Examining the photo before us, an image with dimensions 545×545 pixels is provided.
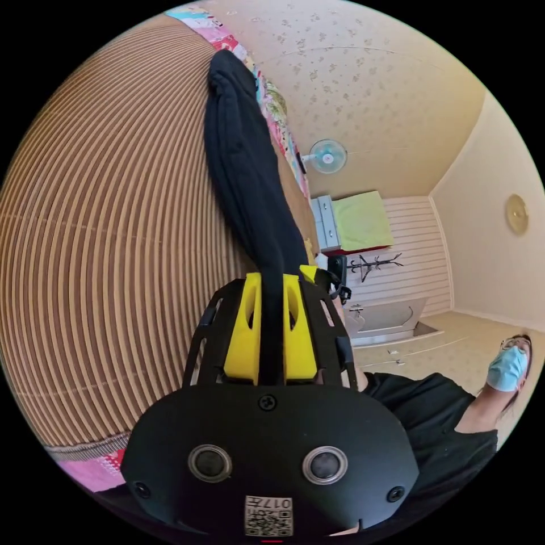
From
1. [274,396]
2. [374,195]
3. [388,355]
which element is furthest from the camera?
[374,195]

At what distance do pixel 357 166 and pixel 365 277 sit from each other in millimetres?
1871

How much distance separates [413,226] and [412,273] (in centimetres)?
91.4

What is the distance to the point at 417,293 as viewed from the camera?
2.19m

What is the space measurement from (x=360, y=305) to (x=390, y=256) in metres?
1.05

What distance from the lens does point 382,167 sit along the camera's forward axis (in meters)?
1.69

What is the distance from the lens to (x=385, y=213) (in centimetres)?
222.6

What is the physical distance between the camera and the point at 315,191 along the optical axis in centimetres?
239.3

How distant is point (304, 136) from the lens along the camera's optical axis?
1.35 metres

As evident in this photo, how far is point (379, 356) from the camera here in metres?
1.58

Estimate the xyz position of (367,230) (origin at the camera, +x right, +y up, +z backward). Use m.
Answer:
(1.578, 0.812, -2.374)

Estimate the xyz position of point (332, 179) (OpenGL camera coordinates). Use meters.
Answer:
(0.897, 1.517, -2.109)

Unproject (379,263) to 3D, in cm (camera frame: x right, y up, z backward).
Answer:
(189.2, 27.3, -251.2)

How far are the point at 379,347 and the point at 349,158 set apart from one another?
2604 mm

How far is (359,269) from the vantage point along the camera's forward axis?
2.70 metres

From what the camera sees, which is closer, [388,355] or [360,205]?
[388,355]

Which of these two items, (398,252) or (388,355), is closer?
(388,355)

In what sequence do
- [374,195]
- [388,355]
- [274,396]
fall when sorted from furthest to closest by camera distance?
[374,195] → [388,355] → [274,396]

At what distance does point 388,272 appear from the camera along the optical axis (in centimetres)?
246.2

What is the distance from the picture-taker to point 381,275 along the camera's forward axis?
2516 millimetres

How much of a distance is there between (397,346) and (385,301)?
0.87 m

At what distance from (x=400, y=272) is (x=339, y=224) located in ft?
4.68
